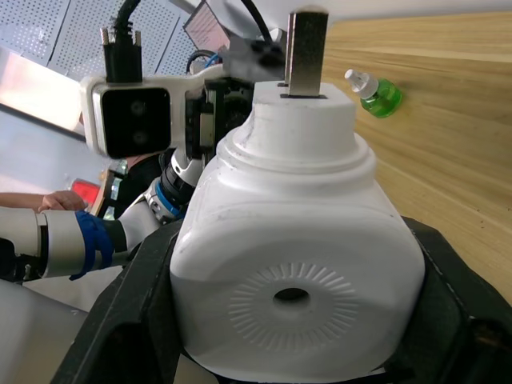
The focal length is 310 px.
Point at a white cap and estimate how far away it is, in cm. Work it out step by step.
Position in the image: (363, 83)
Edges: (349, 69), (373, 94)
Size in pixels = √((373 − 349)² + (94 − 69)²) = 35 px
True size ≈ 4.3 cm
Depth = focal length × true size ÷ size in pixels = 310 × 4.3 ÷ 35 = 38.1 cm
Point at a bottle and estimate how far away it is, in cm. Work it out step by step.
Position in the image: (381, 98)
Edges: (345, 72), (396, 109)
Size in pixels = √((396 − 345)² + (109 − 72)²) = 63 px
True size ≈ 8.1 cm
Depth = focal length × true size ÷ size in pixels = 310 × 8.1 ÷ 63 = 39.9 cm
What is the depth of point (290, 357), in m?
0.079
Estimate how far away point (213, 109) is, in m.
0.189
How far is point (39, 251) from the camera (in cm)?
28.6
